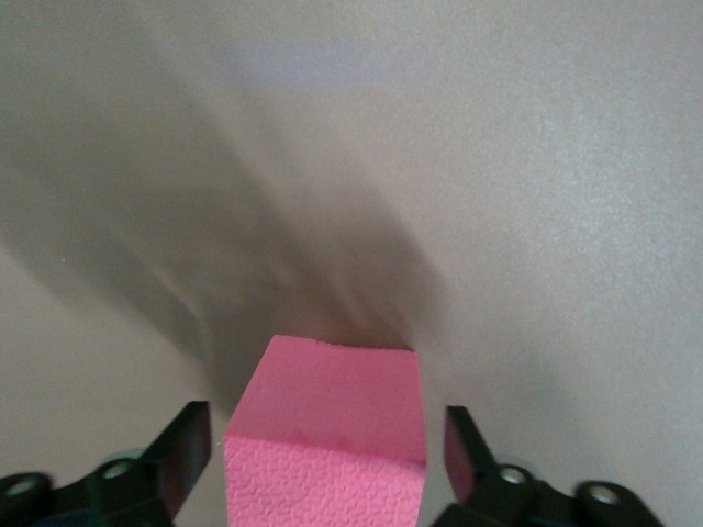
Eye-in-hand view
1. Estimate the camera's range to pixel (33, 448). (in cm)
21.5 cm
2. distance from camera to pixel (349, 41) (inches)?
5.1 in
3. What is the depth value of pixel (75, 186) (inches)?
6.2 in
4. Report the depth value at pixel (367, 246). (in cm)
15.7 cm
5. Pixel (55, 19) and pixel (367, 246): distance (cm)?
12.5 cm
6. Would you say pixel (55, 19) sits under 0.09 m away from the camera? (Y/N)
N
